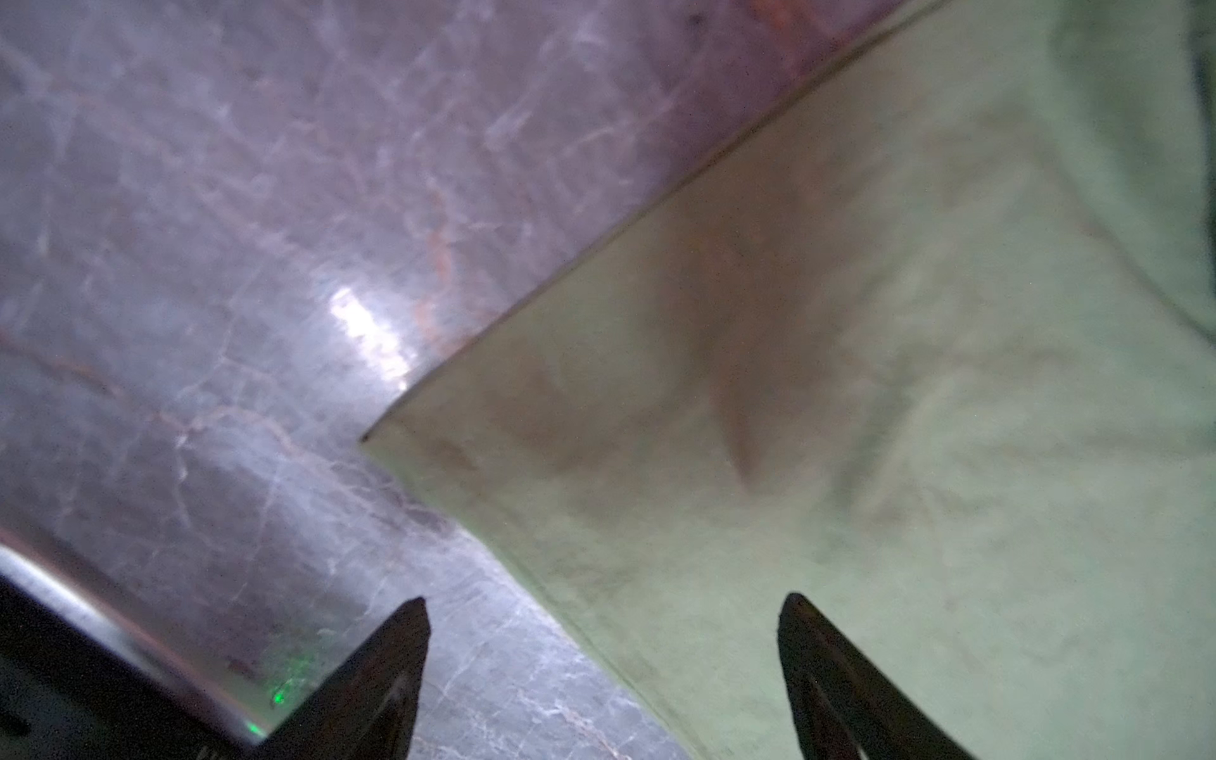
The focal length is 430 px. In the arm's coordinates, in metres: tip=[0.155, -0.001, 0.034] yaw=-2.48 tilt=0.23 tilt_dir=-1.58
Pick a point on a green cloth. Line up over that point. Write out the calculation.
Green cloth: at (863, 384)
Where the gripper would land: (584, 536)
Error right in the picture: about 0.078 m
Error up in the picture: about 0.040 m
Picture right, in the arm's axes = (cos(yaw), sin(yaw)) = (cos(-2.48), sin(-2.48)) = (-0.789, -0.614)
Picture up, in the arm's axes = (-sin(yaw), cos(yaw)) = (0.614, -0.789)
Move = error right * picture right + error up * picture up = 0.078 * (-0.789, -0.614) + 0.040 * (0.614, -0.789) = (-0.037, -0.079) m
New position = tip + move = (0.155, -0.001) + (-0.037, -0.079) = (0.118, -0.080) m
Distance to move = sqrt((-0.037)^2 + (-0.079)^2) = 0.087 m
Lined up before moving (within 0.02 m)? 0.087 >= 0.02, so no
